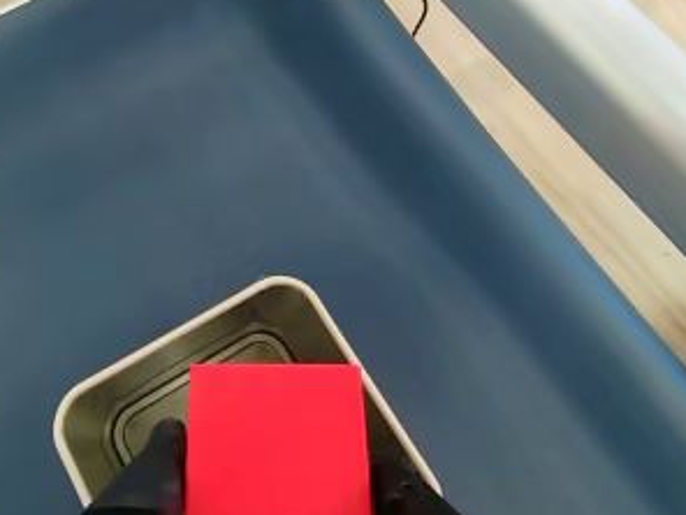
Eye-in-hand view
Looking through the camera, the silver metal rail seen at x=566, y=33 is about 0.188 meters away.
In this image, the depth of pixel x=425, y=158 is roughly 0.257 meters.
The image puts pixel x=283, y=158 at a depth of 0.245 meters.
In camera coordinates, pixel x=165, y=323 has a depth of 0.218 meters.
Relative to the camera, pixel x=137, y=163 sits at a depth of 0.232 meters.
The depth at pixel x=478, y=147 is 0.261 meters.
